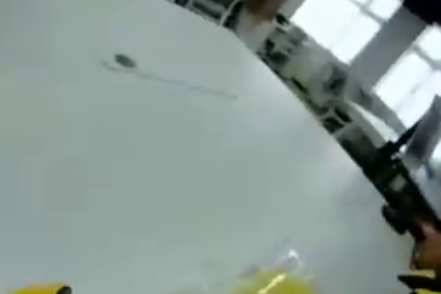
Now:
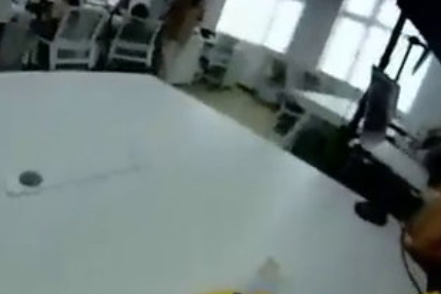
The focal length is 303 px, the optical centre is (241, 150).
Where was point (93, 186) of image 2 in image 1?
[179, 92]
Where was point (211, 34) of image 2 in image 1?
[285, 22]
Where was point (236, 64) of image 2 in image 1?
[299, 58]
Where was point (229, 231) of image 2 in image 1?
[284, 176]
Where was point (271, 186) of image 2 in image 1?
[321, 160]
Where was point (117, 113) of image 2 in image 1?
[203, 48]
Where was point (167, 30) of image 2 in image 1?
[249, 3]
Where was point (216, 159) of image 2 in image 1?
[280, 119]
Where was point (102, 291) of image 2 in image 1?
[174, 172]
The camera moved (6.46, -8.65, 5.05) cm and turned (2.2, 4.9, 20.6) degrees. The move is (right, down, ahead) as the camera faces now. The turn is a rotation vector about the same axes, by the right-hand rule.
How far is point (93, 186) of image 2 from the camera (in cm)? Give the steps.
In image 1: (179, 92)
Lens distortion: too large to triangulate
Depth by eye: about 44.1 cm
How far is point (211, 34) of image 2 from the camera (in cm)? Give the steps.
In image 1: (285, 22)
Lens distortion: too large to triangulate
Depth by eye: about 447.5 cm
